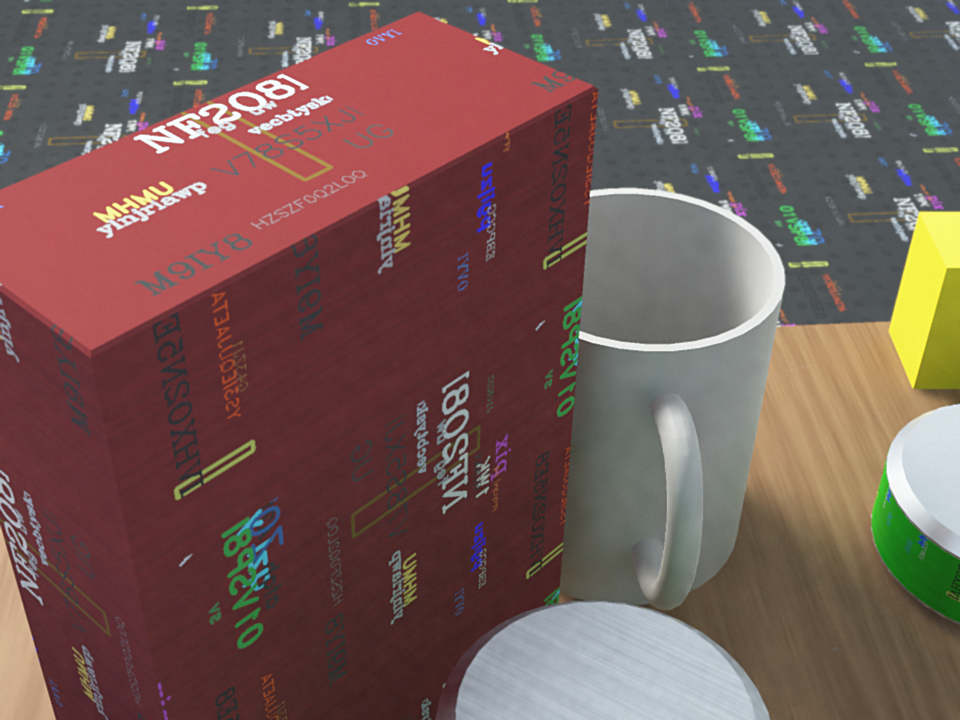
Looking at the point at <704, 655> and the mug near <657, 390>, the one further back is the mug near <657, 390>.
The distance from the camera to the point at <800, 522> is 48 cm.
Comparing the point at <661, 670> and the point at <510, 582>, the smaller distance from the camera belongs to the point at <661, 670>.
